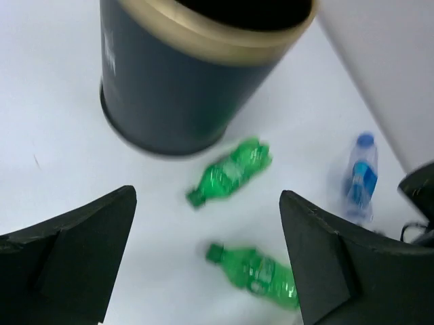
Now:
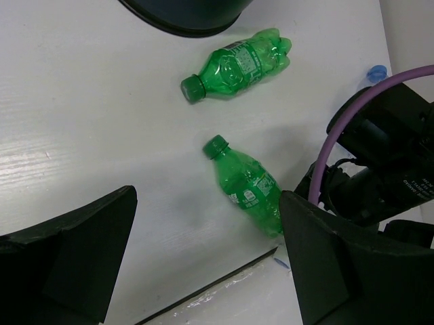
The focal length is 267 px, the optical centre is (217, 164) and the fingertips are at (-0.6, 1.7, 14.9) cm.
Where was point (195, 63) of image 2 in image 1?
[195, 178]
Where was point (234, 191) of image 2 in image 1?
[243, 284]
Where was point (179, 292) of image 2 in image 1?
out of view
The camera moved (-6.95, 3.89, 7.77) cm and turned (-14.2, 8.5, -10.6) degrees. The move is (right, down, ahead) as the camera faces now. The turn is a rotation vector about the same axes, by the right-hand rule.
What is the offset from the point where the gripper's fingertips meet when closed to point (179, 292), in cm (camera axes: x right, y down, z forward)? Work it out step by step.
In image 1: out of view, so can't triangulate
Estimated depth ≈ 32.8 cm
Right of the camera = (x − centre x) × depth / focal length = (179 − 217) × 32.8 / 267 = -4.7 cm
Down from the camera = (y − centre y) × depth / focal length = (292 − 164) × 32.8 / 267 = 15.7 cm
From the fingertips = (right, down, depth) − fingertips = (-4.7, 15.7, 32.8) − (-0.6, 1.7, 14.9) = (-4.1, 14.0, 17.9) cm
Between the fingers? no
